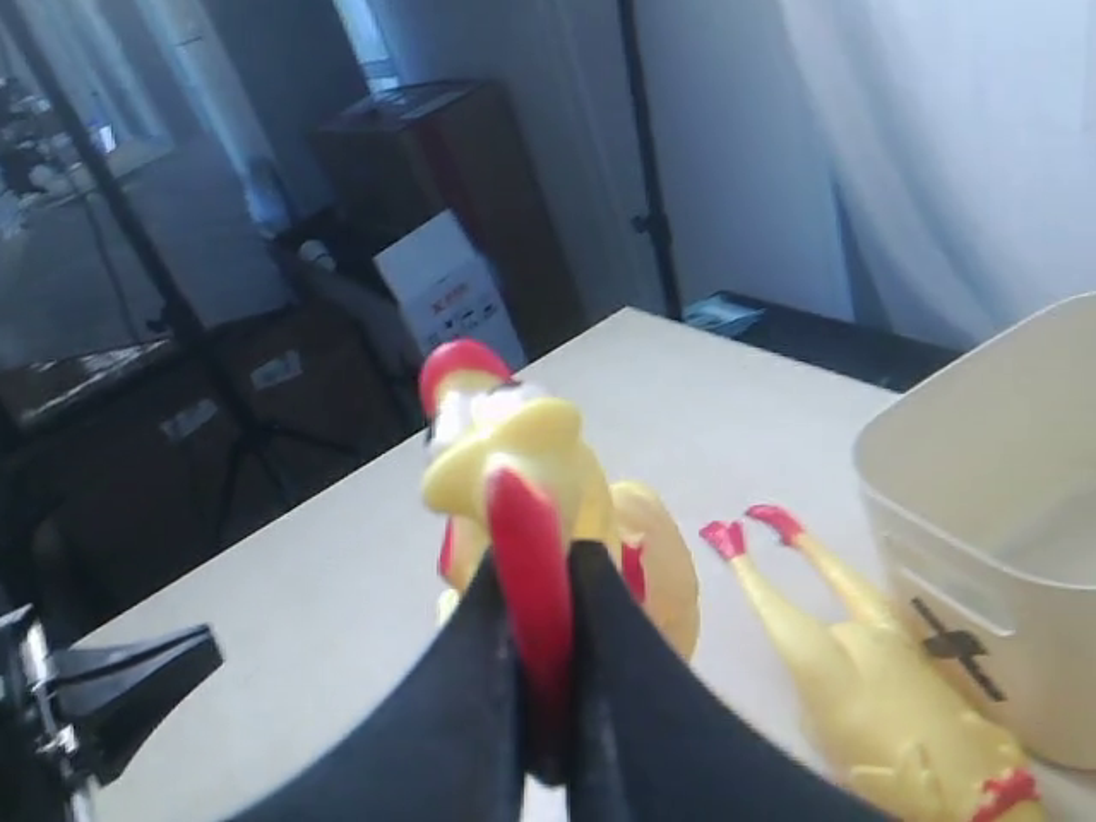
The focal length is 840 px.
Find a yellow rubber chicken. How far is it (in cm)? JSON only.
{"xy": [903, 740], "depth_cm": 41.3}
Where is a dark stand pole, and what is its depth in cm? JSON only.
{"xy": [653, 223], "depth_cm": 109.4}
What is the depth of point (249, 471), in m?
1.696
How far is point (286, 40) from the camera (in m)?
2.172
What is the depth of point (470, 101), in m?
1.812
